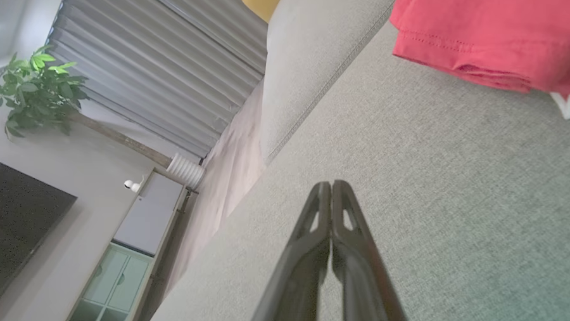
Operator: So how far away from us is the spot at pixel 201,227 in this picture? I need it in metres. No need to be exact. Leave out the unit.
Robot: 2.4
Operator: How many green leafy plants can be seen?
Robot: There is one green leafy plant.
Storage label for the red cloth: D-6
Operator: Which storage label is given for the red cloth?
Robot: The red cloth's storage label is D-6.
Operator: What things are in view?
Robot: In view are a grey sofa, folded red fabric, a potted plant, a low cabinet, a dark screen, grey curtains or blinds, a light wood-look floor and the gripper's fingers.
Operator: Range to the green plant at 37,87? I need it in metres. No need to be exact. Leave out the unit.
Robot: 2.9
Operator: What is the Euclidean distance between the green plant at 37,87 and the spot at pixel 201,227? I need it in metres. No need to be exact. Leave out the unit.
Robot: 2.0
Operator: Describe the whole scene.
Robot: A dark gripper is held over a grey fabric sofa with a folded piece of red cloth on it. The view is tilted, and beyond the sofa there is a light floor, a leafy plant in a white pot, a low cabinet and a dark screen on the wall. Grey vertical folds or slats cover the far side of the room.
